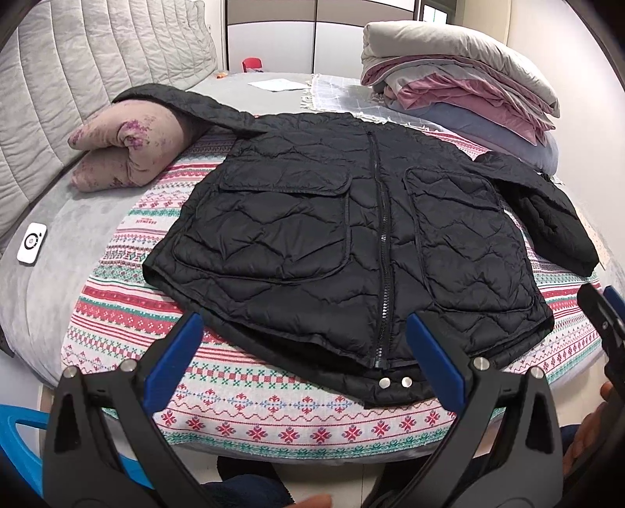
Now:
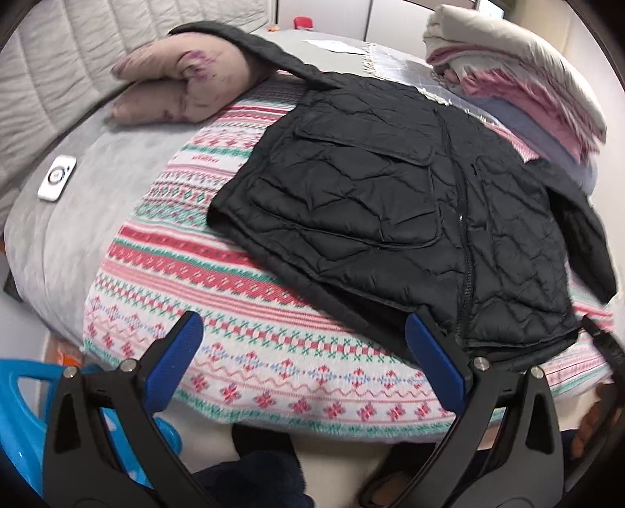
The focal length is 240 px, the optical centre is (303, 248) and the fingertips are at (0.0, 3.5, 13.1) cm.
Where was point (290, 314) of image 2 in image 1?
[210, 351]
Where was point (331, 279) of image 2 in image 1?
[236, 318]
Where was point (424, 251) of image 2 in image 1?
[324, 281]
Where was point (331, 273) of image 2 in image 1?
[237, 313]
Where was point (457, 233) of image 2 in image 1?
[373, 255]
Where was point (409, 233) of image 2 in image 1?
[310, 266]
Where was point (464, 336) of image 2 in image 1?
[387, 357]
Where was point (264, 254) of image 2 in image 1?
[186, 302]
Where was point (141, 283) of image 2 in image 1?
[100, 332]
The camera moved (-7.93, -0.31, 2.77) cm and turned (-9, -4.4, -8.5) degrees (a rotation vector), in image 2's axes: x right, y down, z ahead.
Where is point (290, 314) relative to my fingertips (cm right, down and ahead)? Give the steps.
Match in image 1: (210, 351)
Lens distortion: too large to triangulate
Depth by eye ≈ 21.3 cm
Right of the camera = (x − centre x) × depth ÷ focal length = (290 − 303) × 21.3 ÷ 240 = -1.2 cm
Down from the camera = (y − centre y) × depth ÷ focal length = (314 − 248) × 21.3 ÷ 240 = 5.9 cm
From the fingertips = (right, down, depth) − fingertips = (-1.2, 5.9, 21.3) − (0.0, 3.5, 13.1) = (-1.2, 2.4, 8.2) cm
Between the fingers? no
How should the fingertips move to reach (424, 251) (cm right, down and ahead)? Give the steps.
Match in image 1: (324, 281)
Lens distortion: too large to triangulate
Depth by eye ≈ 22.2 cm
Right of the camera ≈ 12.3 cm
Down from the camera ≈ 0.3 cm
From the fingertips = (right, down, depth) − fingertips = (12.3, 0.3, 22.2) − (0.0, 3.5, 13.1) = (12.3, -3.2, 9.1) cm
Between the fingers? no
